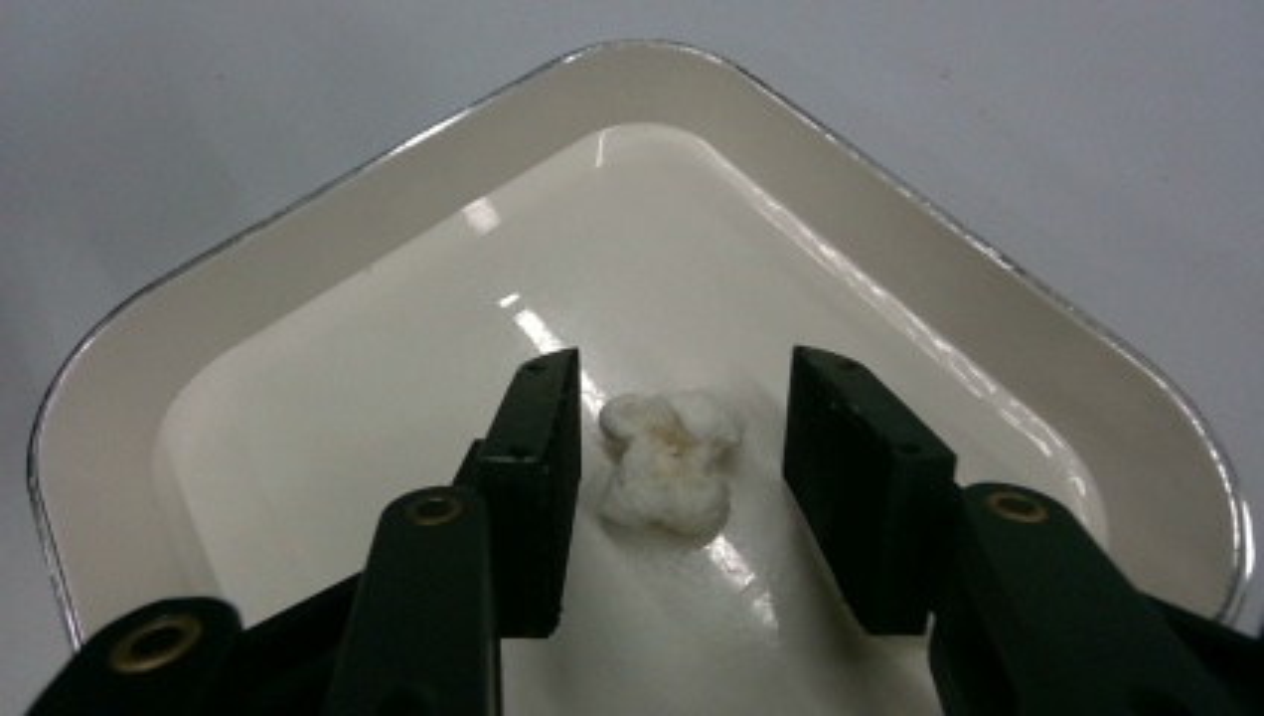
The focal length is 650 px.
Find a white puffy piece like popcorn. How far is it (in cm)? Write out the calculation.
Position in the image: (666, 457)
Edge pixels: (670, 392), (670, 529)
Size in the image = 529 − 392 = 137 px
Real size ≈ 2.2 cm
Distance = focal length × real size / size in the image = 650 × 2.2 / 137 = 10.4 cm
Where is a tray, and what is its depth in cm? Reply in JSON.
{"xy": [225, 299], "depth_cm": 12.8}
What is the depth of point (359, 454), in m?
0.12
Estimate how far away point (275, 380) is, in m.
0.13
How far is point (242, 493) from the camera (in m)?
0.12
